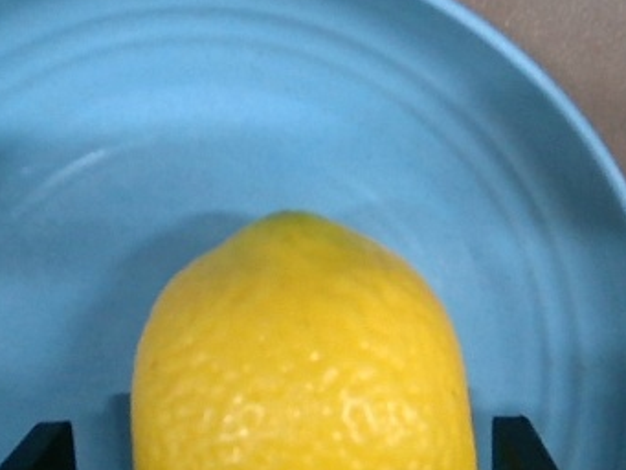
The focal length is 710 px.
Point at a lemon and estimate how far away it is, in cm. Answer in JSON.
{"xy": [305, 443], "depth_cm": 10.7}
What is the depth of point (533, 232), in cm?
14.9
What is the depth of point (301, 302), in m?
0.12
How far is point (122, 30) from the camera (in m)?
0.14
